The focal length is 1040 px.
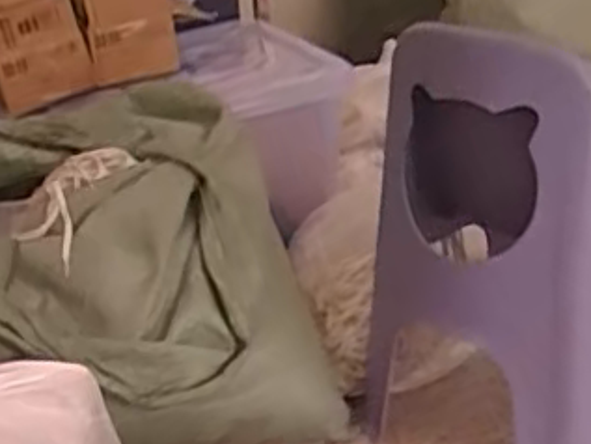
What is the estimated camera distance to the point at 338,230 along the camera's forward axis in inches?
58.00

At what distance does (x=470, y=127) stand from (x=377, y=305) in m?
0.334

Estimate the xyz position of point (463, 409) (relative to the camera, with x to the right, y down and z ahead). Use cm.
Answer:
(23.3, 26.1, 144.8)

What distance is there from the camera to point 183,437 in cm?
133.4

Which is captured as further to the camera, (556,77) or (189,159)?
(189,159)

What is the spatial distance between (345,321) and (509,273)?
0.278 m

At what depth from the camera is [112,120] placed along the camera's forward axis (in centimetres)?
141.8

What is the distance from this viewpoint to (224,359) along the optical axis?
1.262m

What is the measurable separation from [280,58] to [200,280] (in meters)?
0.603

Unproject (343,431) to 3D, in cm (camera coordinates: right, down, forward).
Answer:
(6.6, 28.4, 140.4)

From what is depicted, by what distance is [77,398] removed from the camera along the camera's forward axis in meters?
1.007

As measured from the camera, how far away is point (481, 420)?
141.3cm

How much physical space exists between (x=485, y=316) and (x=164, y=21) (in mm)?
682

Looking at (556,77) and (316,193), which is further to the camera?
(316,193)

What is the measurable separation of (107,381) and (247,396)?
185 millimetres

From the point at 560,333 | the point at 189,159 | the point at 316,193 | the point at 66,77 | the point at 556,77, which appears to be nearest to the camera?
the point at 556,77

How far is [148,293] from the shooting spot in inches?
49.79

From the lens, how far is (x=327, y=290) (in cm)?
144.2

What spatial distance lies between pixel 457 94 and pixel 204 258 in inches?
15.03

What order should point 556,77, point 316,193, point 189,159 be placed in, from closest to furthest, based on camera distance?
point 556,77 → point 189,159 → point 316,193

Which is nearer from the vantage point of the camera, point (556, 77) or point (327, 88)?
point (556, 77)

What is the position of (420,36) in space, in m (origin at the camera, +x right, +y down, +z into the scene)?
(0.129, -0.192, 1.102)

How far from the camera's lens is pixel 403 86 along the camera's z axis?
3.830ft
